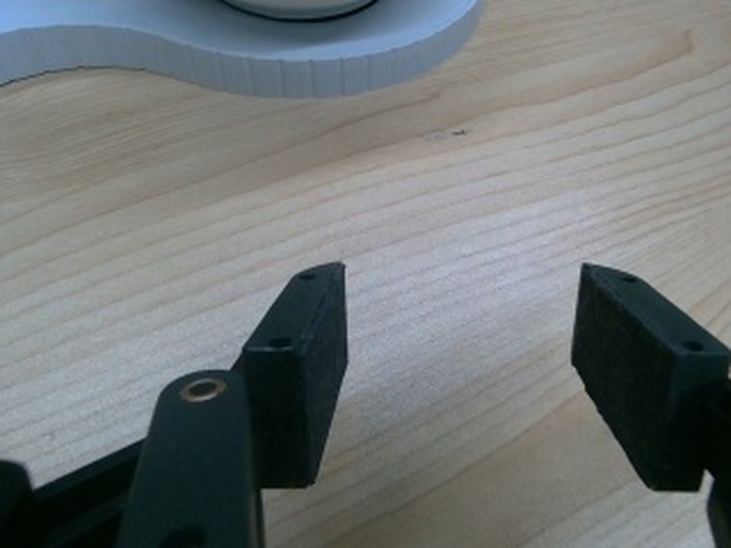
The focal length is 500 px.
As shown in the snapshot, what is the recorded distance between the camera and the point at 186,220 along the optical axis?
150 millimetres

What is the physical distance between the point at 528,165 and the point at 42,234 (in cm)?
14.9

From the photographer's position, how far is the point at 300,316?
8.1 cm

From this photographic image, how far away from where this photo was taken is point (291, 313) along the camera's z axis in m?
0.082

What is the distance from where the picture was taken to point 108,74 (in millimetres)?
180

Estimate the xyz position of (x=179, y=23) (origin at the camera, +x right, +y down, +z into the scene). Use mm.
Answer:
(-63, -85, 174)

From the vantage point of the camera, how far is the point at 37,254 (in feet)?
0.465

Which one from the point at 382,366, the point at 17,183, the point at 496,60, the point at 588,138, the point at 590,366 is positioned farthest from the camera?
the point at 496,60

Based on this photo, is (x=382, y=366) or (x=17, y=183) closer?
(x=382, y=366)

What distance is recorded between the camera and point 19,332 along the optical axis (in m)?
0.130

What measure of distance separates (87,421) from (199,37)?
0.124 metres

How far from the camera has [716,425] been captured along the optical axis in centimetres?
6.5

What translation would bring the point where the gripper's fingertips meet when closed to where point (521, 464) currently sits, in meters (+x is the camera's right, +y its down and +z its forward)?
(0.017, 0.039, 0.004)

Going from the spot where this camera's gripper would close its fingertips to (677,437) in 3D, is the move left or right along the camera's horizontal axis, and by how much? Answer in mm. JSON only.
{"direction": "right", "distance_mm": 25}

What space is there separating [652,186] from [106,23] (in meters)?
0.193

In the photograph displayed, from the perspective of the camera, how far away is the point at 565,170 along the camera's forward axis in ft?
0.548

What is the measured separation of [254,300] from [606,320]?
89mm

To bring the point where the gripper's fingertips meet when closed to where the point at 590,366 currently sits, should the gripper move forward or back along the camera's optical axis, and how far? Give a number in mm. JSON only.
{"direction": "back", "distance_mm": 21}

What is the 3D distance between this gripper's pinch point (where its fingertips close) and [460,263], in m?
0.036

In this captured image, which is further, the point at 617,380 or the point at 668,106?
the point at 668,106

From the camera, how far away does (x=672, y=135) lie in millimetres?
179

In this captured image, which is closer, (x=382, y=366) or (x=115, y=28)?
(x=382, y=366)

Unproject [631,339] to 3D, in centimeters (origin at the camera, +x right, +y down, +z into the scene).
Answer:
(4.3, 1.1, 7.6)

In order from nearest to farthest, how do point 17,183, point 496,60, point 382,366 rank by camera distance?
1. point 382,366
2. point 17,183
3. point 496,60

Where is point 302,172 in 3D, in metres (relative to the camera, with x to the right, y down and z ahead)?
(-0.020, -0.032, 0.161)

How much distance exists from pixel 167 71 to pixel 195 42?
0.017 meters

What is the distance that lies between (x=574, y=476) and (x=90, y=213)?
14.9 centimetres
